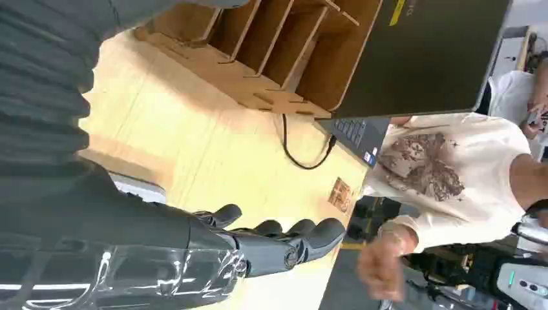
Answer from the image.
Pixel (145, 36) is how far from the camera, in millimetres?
255 mm
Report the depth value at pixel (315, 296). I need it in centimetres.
59.8 cm
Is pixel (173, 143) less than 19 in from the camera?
Yep
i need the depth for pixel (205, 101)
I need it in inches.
13.0 in
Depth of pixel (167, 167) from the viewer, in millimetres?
310 mm
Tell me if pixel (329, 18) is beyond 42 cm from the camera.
Nope
